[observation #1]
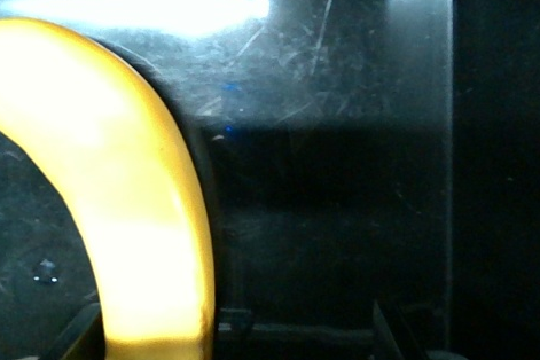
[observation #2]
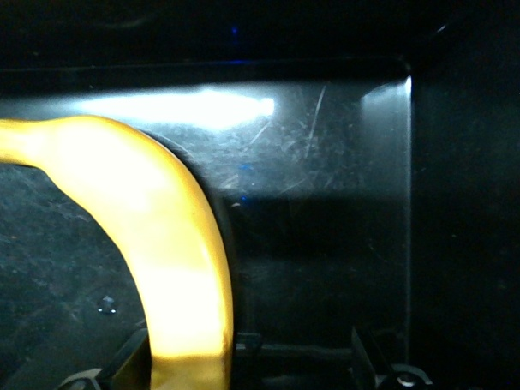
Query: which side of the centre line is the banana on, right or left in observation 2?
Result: left
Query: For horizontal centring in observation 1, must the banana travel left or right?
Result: right
